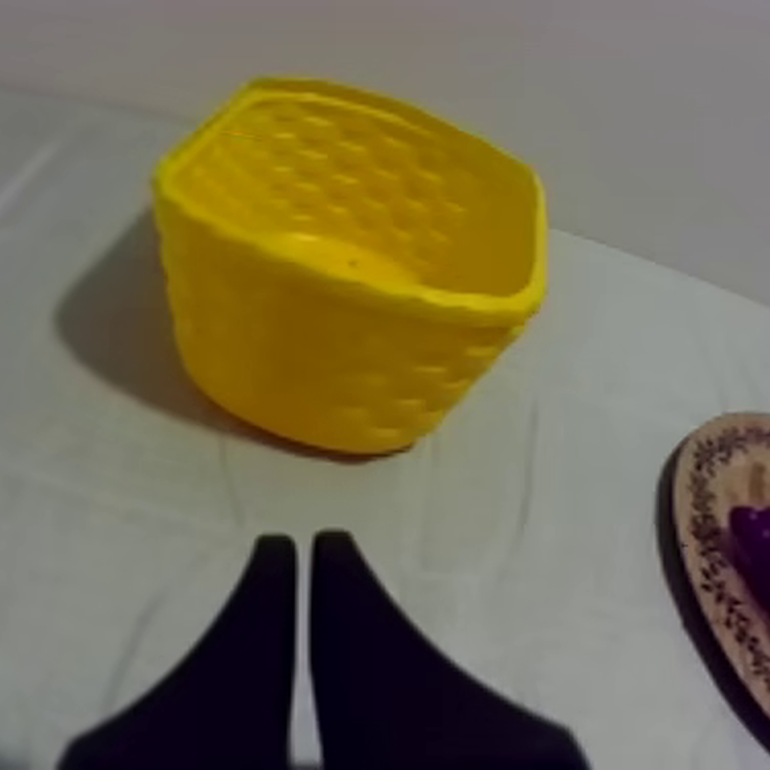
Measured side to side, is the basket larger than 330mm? no
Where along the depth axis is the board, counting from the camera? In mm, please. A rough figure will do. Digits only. 483
